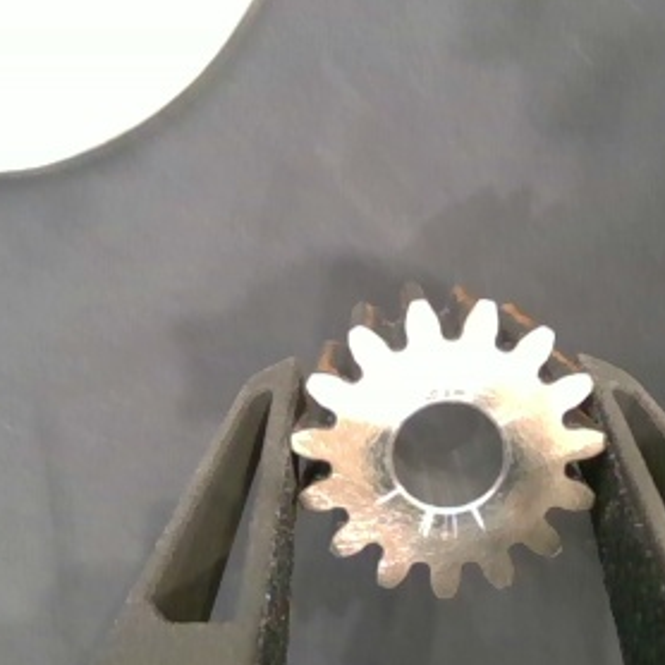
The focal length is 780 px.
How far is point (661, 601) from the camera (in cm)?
8.3
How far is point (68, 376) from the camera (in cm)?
17.7
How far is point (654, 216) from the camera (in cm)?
17.4
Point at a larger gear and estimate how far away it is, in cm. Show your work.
Pixel: (477, 374)
Opposite edges: (420, 299), (470, 559)
Apparent size = sqrt((470 - 420)^2 + (559 - 299)^2) = 265 px
Actual size: about 3.6 cm
Depth = focal length * actual size / apparent size = 780 * 3.6 / 265 = 10.6 cm
